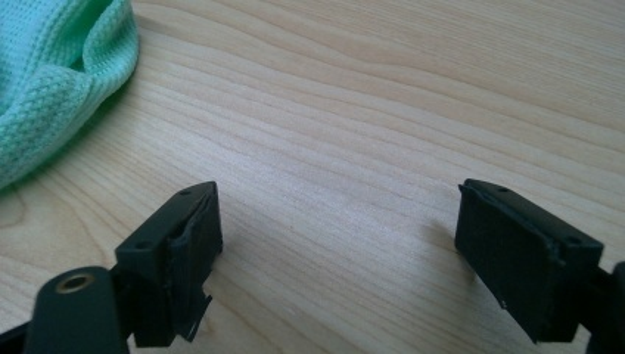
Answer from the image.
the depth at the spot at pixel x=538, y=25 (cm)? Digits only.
15.7
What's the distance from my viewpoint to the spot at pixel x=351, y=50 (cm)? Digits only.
14.9
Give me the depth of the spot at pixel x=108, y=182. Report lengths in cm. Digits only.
11.6
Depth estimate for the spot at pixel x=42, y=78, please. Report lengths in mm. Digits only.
106
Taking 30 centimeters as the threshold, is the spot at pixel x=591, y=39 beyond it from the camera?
No
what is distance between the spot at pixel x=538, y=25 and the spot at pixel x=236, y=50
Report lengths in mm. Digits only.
148
